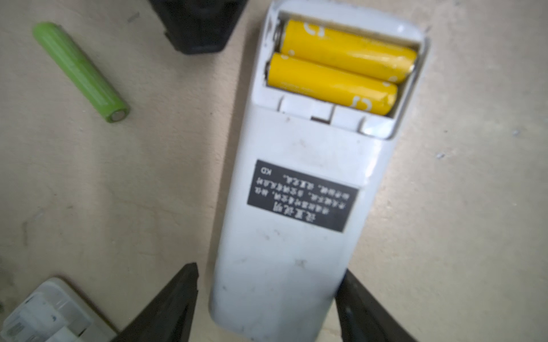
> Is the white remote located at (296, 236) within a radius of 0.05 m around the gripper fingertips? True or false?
true
